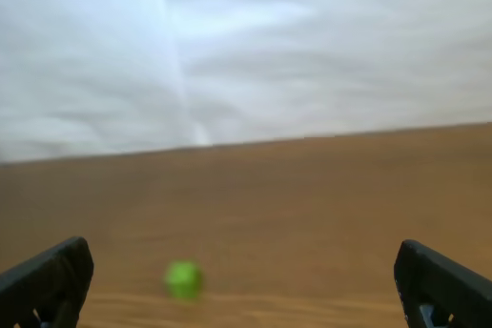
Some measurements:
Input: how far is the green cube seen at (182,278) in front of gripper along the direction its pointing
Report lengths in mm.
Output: 128 millimeters
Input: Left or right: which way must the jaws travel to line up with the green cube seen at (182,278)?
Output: left
